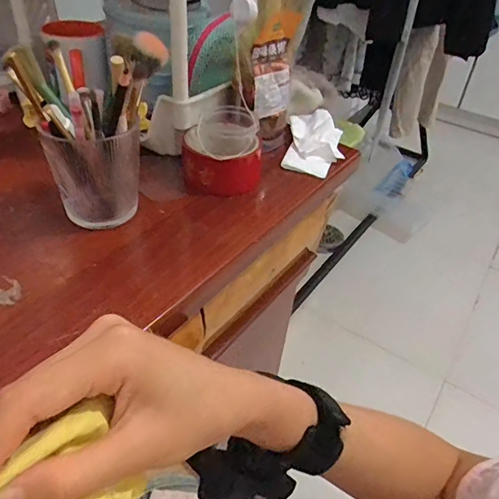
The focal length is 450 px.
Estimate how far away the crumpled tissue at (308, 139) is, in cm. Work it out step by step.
Edges: (319, 108), (319, 178)
Actual span: about 9.3 cm
Span in pixels = 178 - 108 = 70 px
Depth = focal length * actual span / span in pixels = 450 * 9.3 / 70 = 59.8 cm
